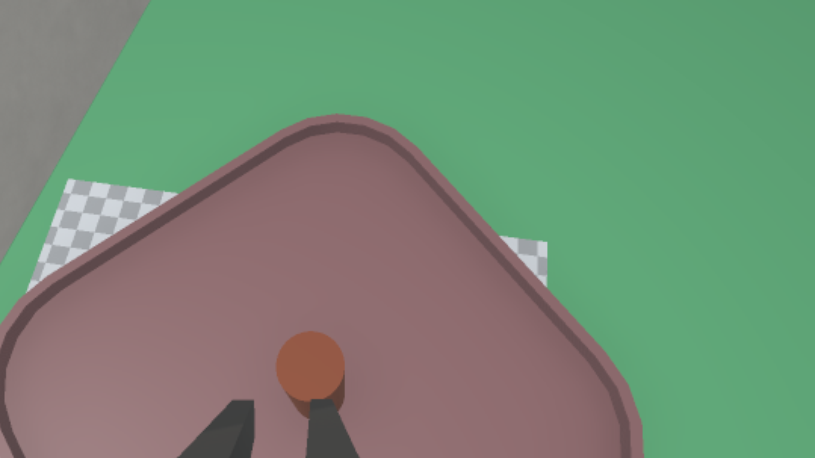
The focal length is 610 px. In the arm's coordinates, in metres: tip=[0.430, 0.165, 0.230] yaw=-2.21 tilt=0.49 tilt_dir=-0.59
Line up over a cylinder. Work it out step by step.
Cylinder: at (312, 371)
Where the gripper would land: (316, 452)
Offset right in the picture ≈ 0.002 m
Offset up in the picture ≈ 0.028 m
Picture right, in the arm's axes = (cos(yaw), sin(yaw)) = (cos(-2.21), sin(-2.21)) = (-0.597, -0.803)
Picture up, in the arm's axes = (-sin(yaw), cos(yaw)) = (0.803, -0.597)
Move = offset right · picture right + offset up · picture up = 0.002 · (-0.597, -0.803) + 0.028 · (0.803, -0.597) = (0.021, -0.018) m
Target = tip + move = (0.430, 0.165) + (0.021, -0.018) = (0.451, 0.147) m
Length of the move = √(0.021² + (-0.018)²) = 0.028 m
Lined up before the move (within 0.02 m)? 0.028 ≥ 0.02, so no
